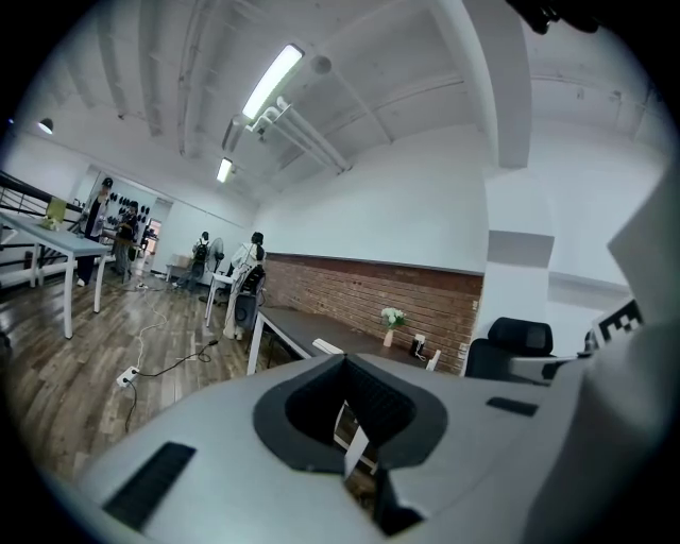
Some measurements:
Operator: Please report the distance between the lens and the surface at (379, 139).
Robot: Approx. 174.2 cm.
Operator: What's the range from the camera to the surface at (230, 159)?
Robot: Approx. 241.8 cm.
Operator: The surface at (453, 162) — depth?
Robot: Approx. 111.7 cm.
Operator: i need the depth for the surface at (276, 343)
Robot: Approx. 211.0 cm.
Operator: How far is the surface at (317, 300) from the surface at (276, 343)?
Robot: Approx. 94.4 cm.
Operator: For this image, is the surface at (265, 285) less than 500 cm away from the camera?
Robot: Yes.
